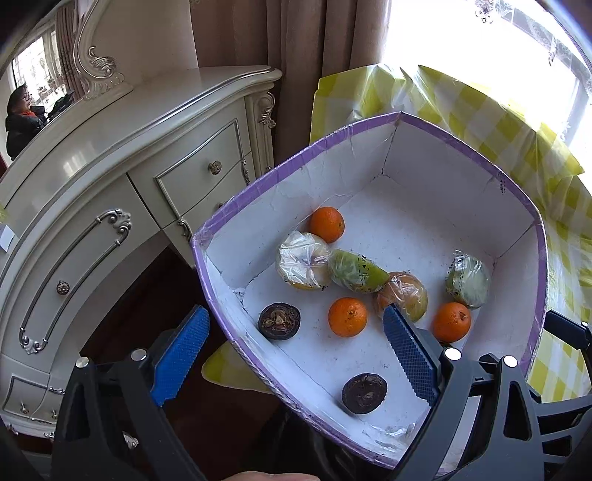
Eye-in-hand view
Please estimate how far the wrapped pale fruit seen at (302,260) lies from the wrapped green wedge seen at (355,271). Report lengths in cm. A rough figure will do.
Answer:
Close to 5 centimeters.
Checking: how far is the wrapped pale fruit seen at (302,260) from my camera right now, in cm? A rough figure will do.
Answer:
22 centimeters.
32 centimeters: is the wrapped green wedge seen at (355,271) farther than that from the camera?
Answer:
No
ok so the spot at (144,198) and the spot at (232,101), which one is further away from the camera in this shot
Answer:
The spot at (232,101) is further away.
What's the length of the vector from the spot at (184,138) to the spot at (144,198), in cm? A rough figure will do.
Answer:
Approximately 12 centimeters.
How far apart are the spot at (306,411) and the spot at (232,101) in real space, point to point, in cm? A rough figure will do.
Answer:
About 48 centimeters, straight-line.
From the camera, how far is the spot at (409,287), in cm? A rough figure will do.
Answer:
21 centimeters.
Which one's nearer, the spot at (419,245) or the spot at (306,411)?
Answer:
The spot at (306,411), I think.
